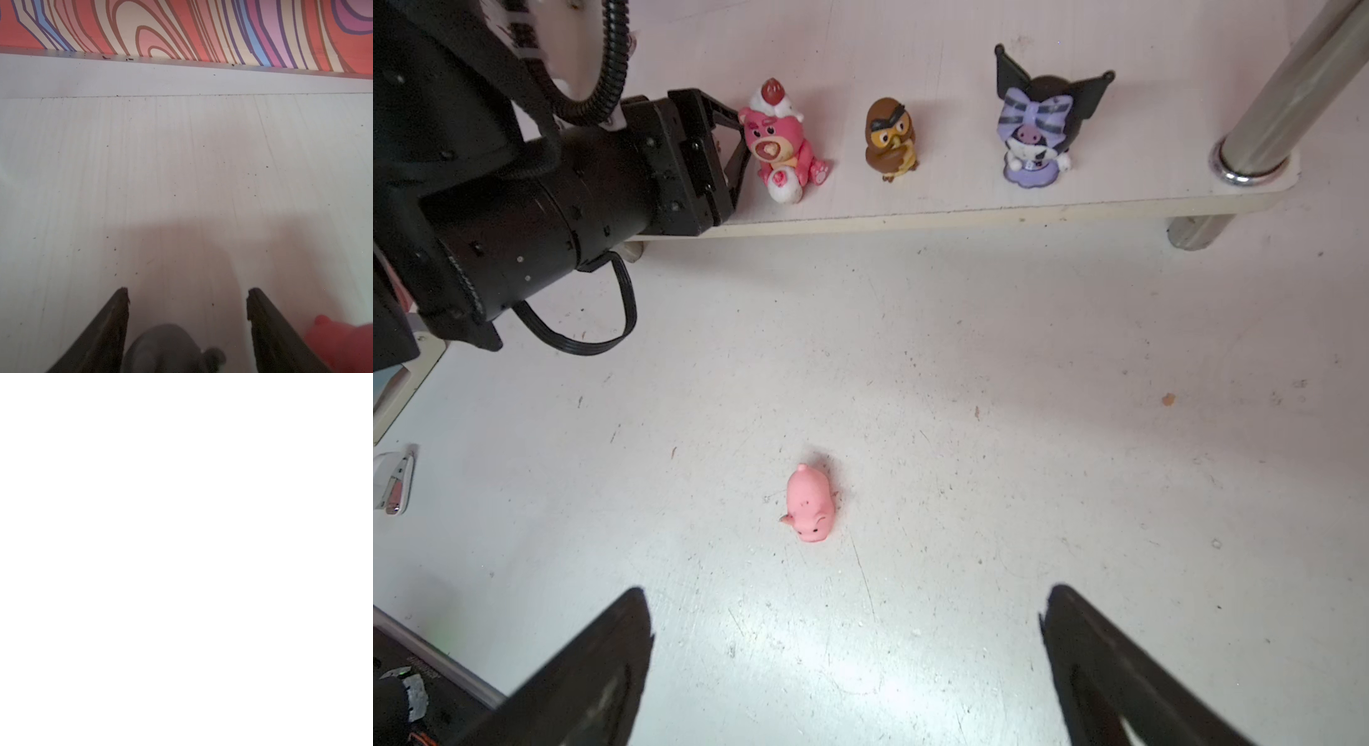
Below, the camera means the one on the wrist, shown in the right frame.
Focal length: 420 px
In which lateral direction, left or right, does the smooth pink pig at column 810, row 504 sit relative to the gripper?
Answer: Left!
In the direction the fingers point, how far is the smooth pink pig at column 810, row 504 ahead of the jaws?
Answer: Roughly 15.5 cm.
